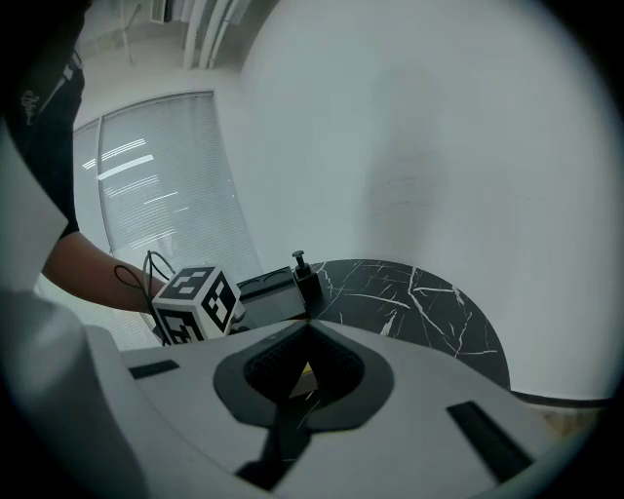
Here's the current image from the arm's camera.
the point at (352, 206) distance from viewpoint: 0.600 m.
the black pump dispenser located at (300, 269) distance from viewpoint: 0.448 m.
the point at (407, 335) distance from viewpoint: 0.217 m.
